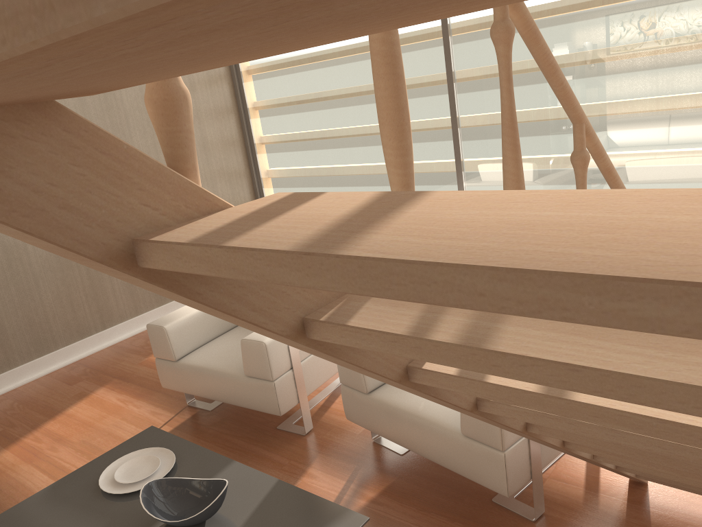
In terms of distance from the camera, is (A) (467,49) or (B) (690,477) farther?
(A) (467,49)

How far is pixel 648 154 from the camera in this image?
3.51 meters

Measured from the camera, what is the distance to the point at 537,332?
0.66 m

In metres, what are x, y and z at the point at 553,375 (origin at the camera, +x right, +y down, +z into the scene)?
(0.20, 0.11, 0.60)

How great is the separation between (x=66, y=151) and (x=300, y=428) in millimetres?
2734

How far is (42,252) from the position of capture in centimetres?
431

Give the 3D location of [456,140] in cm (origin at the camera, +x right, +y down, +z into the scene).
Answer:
(74, -86, 425)

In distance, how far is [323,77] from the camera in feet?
15.9

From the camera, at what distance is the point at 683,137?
3.37m

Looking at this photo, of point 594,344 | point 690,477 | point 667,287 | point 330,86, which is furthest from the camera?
point 330,86

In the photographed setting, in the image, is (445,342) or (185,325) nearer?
(445,342)

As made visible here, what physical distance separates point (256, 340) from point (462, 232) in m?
2.47

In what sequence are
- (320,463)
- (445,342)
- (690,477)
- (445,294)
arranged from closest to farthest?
(445,294)
(445,342)
(690,477)
(320,463)

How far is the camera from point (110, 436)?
3.35 m

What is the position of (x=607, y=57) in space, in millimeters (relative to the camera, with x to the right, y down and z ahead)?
(1469, -1178, 3487)

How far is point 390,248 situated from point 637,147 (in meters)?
3.57

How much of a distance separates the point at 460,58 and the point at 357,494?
9.38 ft

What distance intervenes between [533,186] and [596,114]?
1.98 feet

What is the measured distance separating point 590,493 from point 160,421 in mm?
2263

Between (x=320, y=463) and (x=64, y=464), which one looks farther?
(x=64, y=464)

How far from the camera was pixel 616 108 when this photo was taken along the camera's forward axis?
139 inches

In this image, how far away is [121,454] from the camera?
2.57m

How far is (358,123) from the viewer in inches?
188
